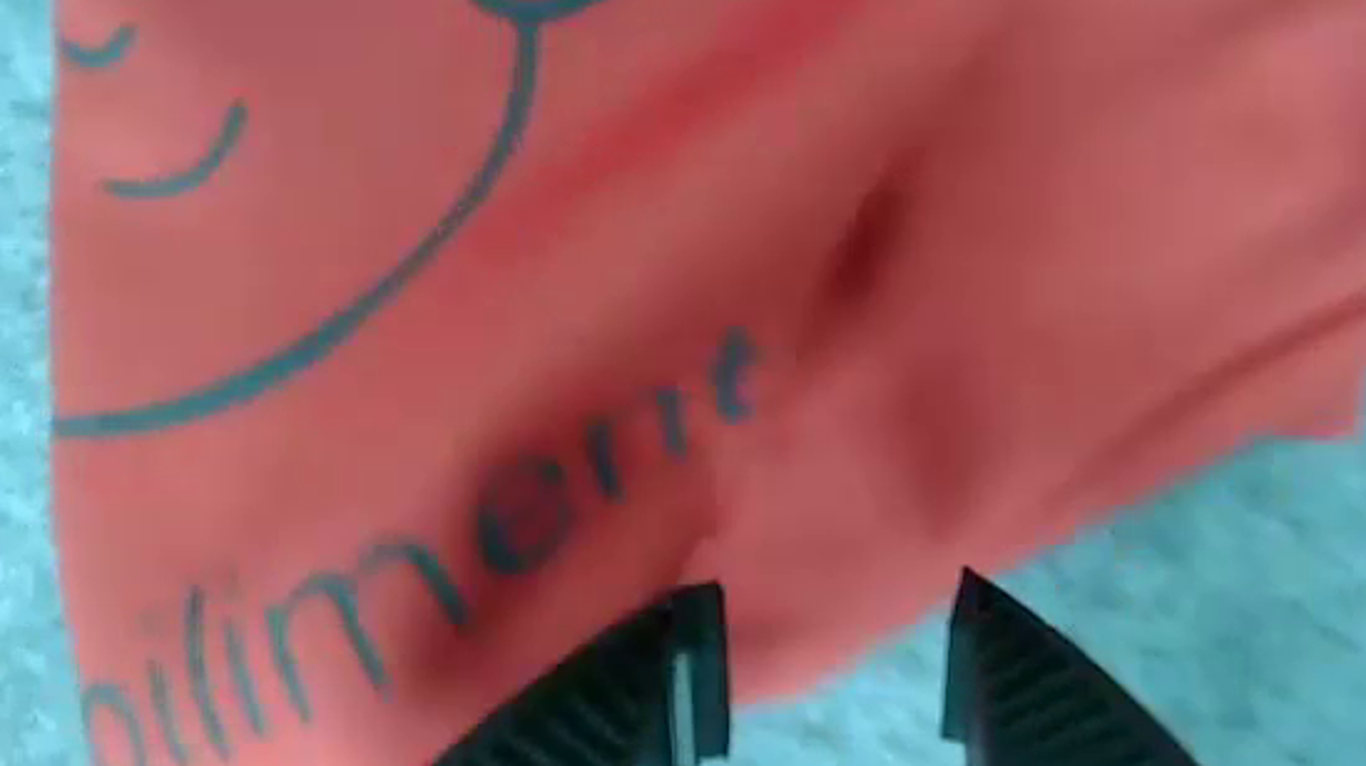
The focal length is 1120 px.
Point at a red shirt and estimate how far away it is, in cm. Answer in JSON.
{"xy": [747, 205], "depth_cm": 13.3}
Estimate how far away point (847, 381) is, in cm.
14.7
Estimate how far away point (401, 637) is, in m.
0.143
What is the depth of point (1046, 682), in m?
0.112
